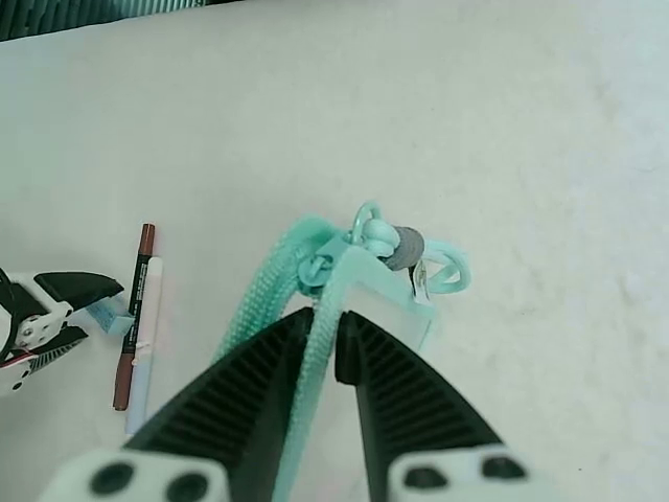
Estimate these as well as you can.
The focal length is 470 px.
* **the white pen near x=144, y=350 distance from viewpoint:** 33.5 cm
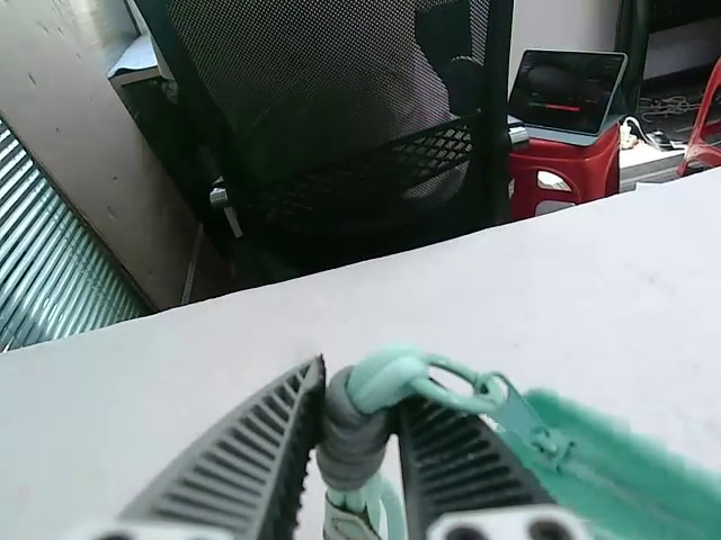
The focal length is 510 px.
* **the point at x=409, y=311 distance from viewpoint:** 39.7 cm
